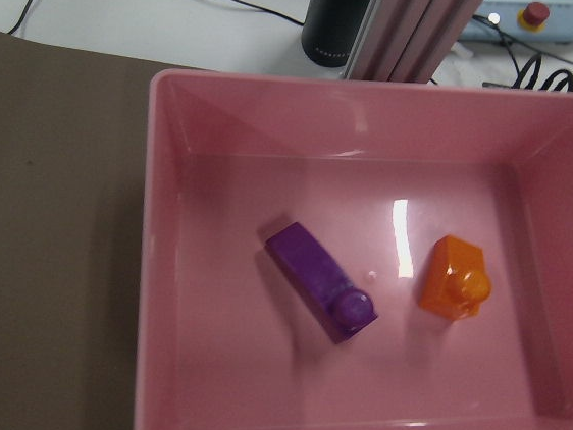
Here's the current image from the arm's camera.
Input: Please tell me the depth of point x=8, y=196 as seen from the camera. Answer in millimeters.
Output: Its depth is about 373 mm.
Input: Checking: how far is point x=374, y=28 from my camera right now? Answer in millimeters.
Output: I'd say 330 mm.
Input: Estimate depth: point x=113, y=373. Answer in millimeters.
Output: About 337 mm from the camera.
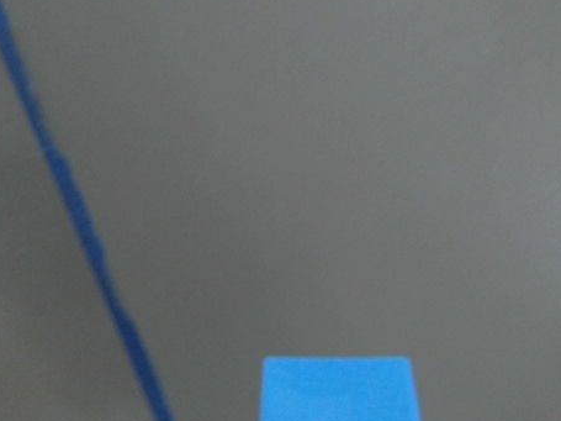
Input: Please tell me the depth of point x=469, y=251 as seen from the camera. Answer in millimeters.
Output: Its depth is about 323 mm.
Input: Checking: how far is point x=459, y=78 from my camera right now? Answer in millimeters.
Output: I'd say 305 mm.
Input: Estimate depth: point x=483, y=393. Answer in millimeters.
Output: About 339 mm from the camera.
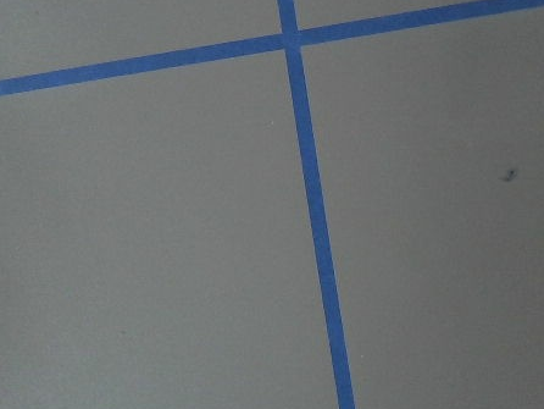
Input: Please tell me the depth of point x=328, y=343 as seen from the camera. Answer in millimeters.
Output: Its depth is about 362 mm.
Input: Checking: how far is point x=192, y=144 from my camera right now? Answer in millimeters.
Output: I'd say 357 mm.
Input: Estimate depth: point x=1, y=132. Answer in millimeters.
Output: About 363 mm from the camera.
